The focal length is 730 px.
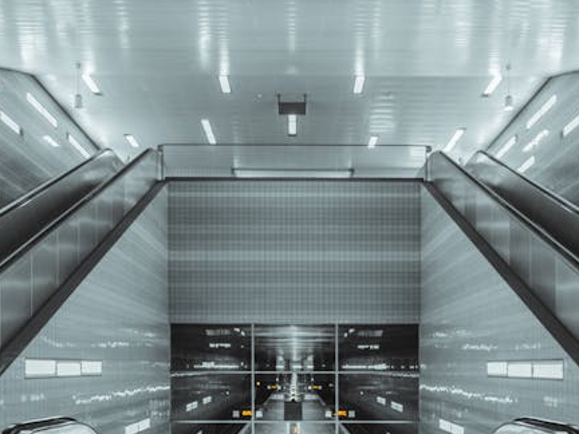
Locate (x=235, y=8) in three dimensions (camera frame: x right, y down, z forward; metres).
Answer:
(-0.70, -2.68, 9.77)

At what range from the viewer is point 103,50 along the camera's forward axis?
1213 centimetres

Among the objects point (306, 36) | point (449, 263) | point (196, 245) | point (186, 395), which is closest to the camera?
point (306, 36)

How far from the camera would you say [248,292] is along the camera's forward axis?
1654 cm

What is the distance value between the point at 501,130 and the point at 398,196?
519cm

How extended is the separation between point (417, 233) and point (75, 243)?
8087 millimetres

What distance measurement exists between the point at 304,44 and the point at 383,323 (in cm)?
755

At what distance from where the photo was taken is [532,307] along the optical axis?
32.3 ft

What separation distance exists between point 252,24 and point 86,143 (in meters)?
11.8

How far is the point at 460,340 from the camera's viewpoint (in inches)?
521

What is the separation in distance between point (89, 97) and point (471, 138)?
10.4 m

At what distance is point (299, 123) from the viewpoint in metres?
18.5

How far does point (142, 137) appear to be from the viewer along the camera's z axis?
20.4 metres

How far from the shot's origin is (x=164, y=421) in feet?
54.3

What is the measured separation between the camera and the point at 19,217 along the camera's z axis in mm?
11920

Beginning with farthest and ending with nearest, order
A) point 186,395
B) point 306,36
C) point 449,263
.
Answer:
point 186,395 > point 449,263 > point 306,36

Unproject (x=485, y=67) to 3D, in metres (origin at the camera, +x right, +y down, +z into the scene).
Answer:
(3.27, -2.46, 12.43)

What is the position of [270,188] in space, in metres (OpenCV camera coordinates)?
(-0.44, -0.63, 16.78)

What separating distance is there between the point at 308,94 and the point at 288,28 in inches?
205

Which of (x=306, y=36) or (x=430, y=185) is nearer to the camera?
(x=306, y=36)

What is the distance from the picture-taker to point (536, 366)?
9.64 m

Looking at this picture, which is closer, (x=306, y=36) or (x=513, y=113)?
(x=306, y=36)

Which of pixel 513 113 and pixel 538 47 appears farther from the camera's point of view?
pixel 513 113
